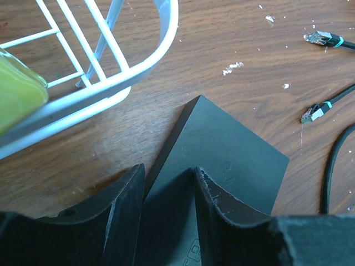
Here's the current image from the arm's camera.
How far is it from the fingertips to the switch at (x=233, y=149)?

Distance is 5.3 centimeters.

